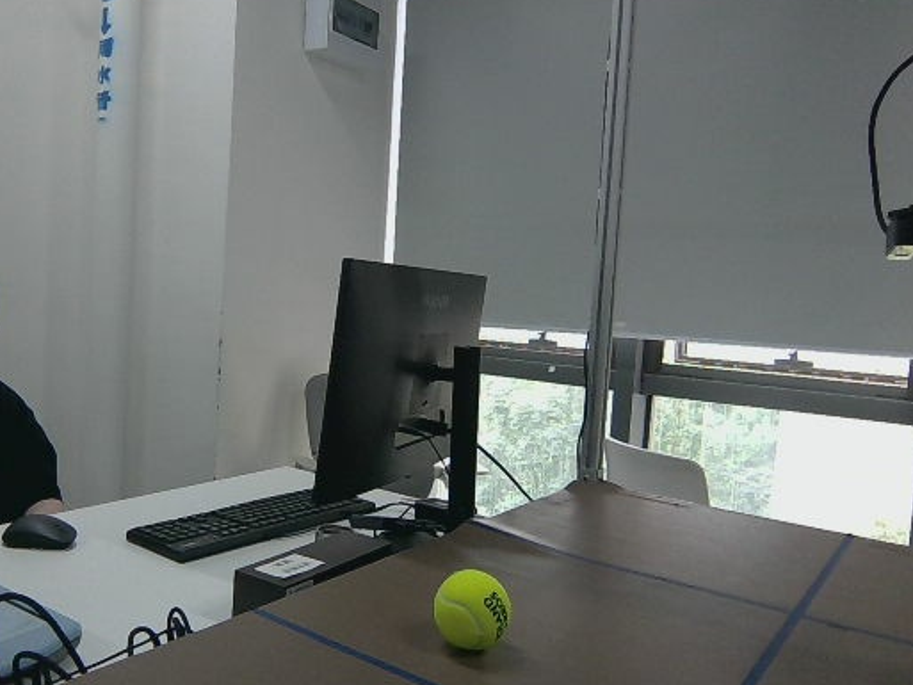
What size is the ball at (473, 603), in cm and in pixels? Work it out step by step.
Real span ≈ 6.7 cm
Opposite edges: (473, 570), (473, 650)
Apparent span = 650 - 570 = 80 px
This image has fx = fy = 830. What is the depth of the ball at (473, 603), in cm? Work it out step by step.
Depth = focal length × real span / apparent span = 830 × 6.7 / 80 = 69.5 cm
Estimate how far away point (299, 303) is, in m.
2.689
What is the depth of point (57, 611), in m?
1.001
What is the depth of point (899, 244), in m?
0.769
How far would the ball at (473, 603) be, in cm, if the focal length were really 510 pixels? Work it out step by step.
Depth = focal length × real span / apparent span = 510 × 6.7 / 80 = 42.7 cm
